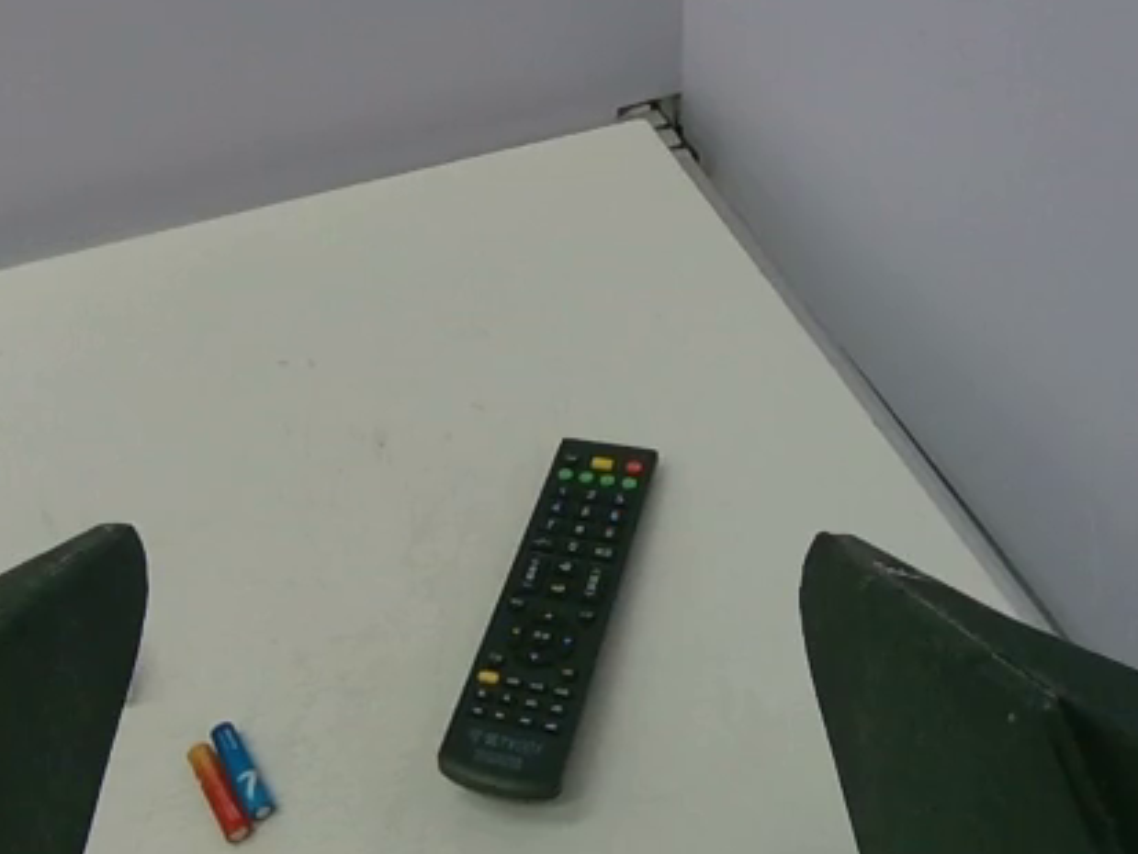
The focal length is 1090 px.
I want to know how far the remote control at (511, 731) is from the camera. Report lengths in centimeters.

Roughly 39.7 cm from the viewpoint.

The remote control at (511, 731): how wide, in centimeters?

Just about 4.4 cm.

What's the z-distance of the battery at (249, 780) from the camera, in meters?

It's 0.410 m away.

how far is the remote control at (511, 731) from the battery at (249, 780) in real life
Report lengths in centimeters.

About 10.2 cm.

